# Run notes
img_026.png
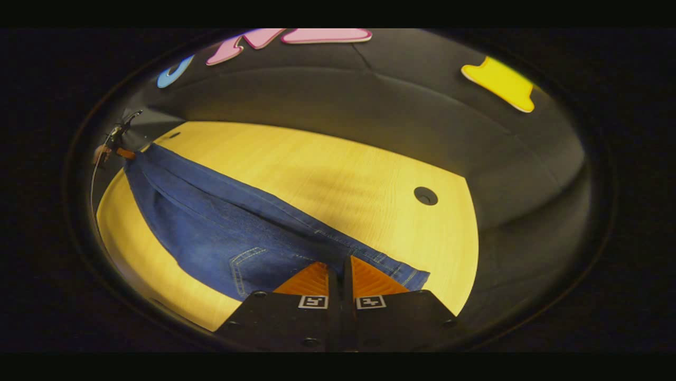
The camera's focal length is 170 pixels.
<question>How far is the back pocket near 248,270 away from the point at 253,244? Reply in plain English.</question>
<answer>It comes to 3.7 cm.</answer>
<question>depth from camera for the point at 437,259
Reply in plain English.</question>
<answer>Around 21.9 cm.</answer>
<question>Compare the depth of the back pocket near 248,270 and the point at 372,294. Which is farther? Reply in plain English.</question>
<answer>The back pocket near 248,270 is more distant.</answer>
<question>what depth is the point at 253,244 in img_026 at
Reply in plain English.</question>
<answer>It's roughly 17.4 cm from the lens.</answer>
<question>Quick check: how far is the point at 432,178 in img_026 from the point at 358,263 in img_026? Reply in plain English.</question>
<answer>Just about 29.9 cm.</answer>
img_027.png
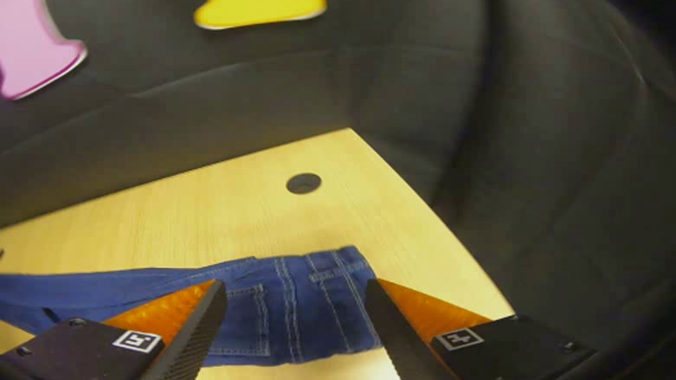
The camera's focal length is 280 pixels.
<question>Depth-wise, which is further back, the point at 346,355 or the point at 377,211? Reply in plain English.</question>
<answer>Farther: the point at 377,211</answer>
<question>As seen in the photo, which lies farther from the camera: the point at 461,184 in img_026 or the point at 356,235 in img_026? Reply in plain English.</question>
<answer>The point at 461,184 in img_026.</answer>
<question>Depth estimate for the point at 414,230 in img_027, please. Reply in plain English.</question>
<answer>Somewhere near 34.0 cm.</answer>
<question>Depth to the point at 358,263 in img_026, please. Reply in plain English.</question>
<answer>13.3 cm from the camera.</answer>
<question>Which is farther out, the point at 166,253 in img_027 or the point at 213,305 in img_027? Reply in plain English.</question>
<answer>The point at 166,253 in img_027, I'd say.</answer>
